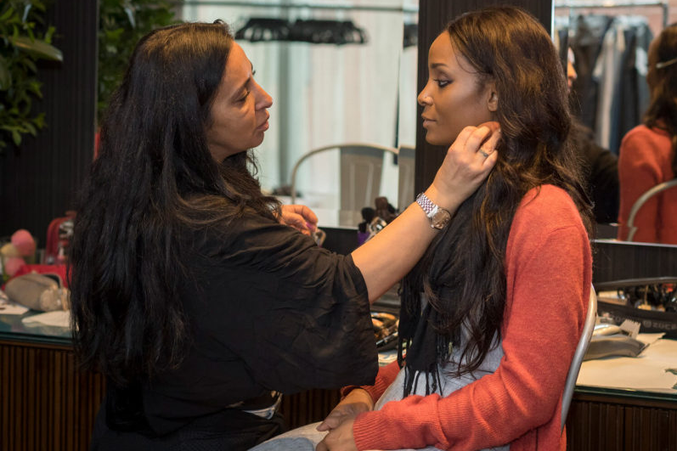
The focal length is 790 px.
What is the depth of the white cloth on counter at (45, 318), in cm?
213.3
